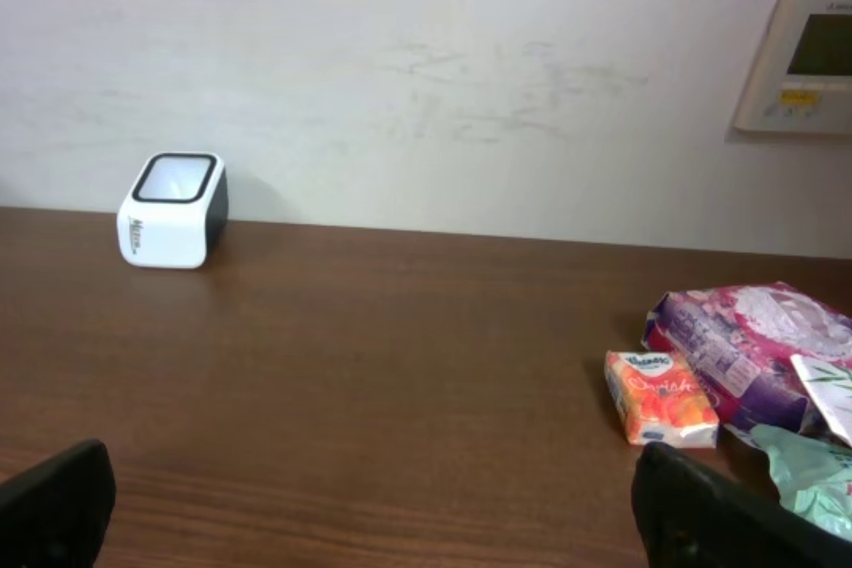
In the eye-in-hand camera, the up/down gap between the gripper's aim and the teal packet at pixel [821, 472] is thirteen centimetres down.
The distance from the fingertips to the small orange packet at pixel [666, 412] is thirty centimetres.
Along the camera's viewing axis, the teal packet at pixel [821, 472] is twenty-seven centimetres out.
Horizontally, the teal packet at pixel [821, 472] is offset from the gripper to the right.
